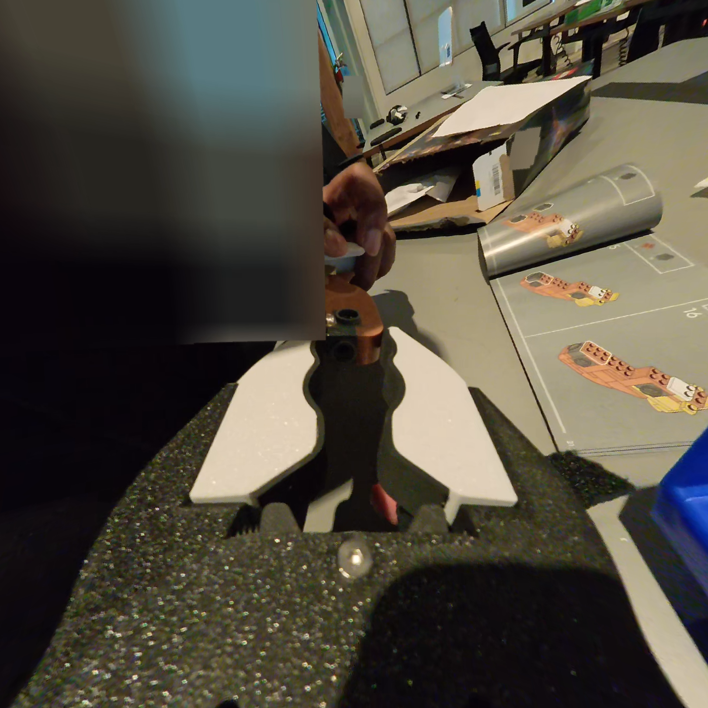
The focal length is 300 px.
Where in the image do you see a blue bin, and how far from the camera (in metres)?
[685,509], 0.091 metres

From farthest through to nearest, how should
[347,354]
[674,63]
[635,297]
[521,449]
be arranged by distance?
[674,63] → [635,297] → [347,354] → [521,449]

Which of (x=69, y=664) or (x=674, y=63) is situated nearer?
(x=69, y=664)

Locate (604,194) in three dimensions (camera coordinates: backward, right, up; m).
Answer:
(-0.243, 0.205, 0.131)

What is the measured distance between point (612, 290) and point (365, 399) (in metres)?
0.20

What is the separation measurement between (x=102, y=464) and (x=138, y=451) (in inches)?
0.89

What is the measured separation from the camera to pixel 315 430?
0.256 ft

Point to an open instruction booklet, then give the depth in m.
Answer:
(597,344), 0.194 m

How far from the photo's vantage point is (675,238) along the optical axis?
23.5 centimetres

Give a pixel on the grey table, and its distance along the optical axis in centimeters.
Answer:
(440, 291), 31.7 centimeters

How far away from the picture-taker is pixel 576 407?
0.563 ft

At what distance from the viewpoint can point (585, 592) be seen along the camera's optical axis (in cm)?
5.0

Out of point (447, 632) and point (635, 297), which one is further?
point (635, 297)

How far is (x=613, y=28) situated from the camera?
2.35m

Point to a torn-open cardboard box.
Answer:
(493, 153)

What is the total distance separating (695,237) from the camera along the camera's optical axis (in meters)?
0.23

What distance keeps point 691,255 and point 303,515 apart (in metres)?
0.33

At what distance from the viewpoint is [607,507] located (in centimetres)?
13.8

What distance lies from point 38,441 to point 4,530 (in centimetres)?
4.2

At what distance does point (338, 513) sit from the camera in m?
0.19

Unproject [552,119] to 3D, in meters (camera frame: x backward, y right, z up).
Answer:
(-0.400, 0.268, 0.316)
